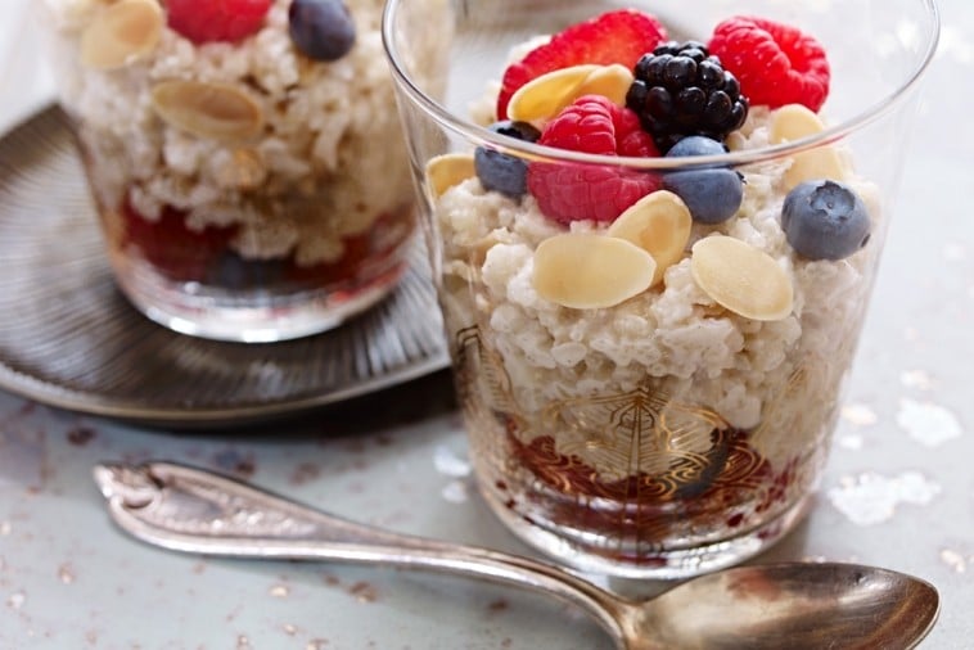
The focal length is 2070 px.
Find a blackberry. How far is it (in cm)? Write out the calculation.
Position in the image: (685, 94)
Edges: (634, 75), (747, 114)
Apparent size = sqrt((747 - 634)^2 + (114 - 75)^2) = 120 px
Physical size: about 1.8 cm
Distance from the camera = focal length * physical size / apparent size = 2070 * 1.8 / 120 = 31.1 cm
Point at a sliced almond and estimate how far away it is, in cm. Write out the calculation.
Position in the image: (590, 270)
Edges: (535, 269), (654, 271)
Apparent size = sqrt((654 - 535)^2 + (271 - 269)^2) = 119 px
Physical size: about 1.8 cm
Distance from the camera = focal length * physical size / apparent size = 2070 * 1.8 / 119 = 31.3 cm
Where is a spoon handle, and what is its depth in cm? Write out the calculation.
Position in the image: (306, 532)
Edges: (102, 490), (626, 605)
Apparent size = sqrt((626 - 102)^2 + (605 - 490)^2) = 536 px
Physical size: about 9.3 cm
Distance from the camera = focal length * physical size / apparent size = 2070 * 9.3 / 536 = 35.9 cm
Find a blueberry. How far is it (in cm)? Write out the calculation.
Position in the image: (825, 220)
Edges: (783, 206), (867, 235)
Apparent size = sqrt((867 - 783)^2 + (235 - 206)^2) = 89 px
Physical size: about 1.3 cm
Distance from the camera = focal length * physical size / apparent size = 2070 * 1.3 / 89 = 30.2 cm
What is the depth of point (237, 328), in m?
0.41
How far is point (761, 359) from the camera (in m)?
0.31
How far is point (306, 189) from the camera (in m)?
0.39
